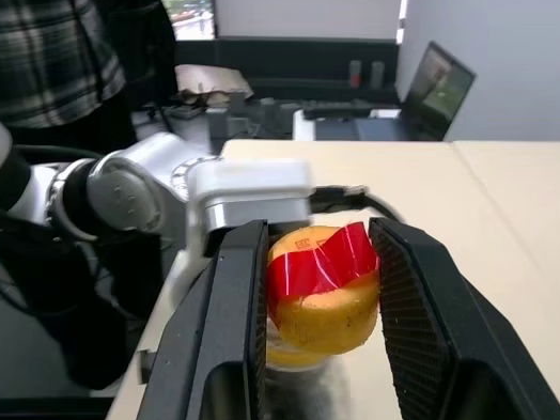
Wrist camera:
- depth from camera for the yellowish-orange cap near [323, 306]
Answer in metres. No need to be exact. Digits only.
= 0.09
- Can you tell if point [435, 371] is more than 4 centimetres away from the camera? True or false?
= true
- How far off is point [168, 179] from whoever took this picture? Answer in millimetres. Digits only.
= 269
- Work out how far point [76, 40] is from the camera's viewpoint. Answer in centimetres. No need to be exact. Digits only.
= 78
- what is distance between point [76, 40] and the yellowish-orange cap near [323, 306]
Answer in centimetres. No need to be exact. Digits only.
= 86
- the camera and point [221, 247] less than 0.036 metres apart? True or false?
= false
